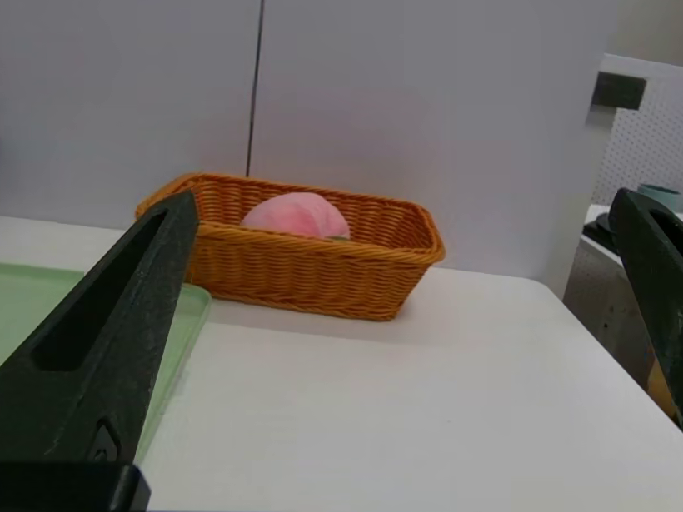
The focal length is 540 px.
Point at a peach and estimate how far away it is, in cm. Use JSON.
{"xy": [295, 215], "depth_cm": 53.3}
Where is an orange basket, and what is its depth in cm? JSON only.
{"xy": [309, 268], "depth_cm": 50.3}
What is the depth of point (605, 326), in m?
1.02
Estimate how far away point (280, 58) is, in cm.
62.0
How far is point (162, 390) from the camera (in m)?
0.38
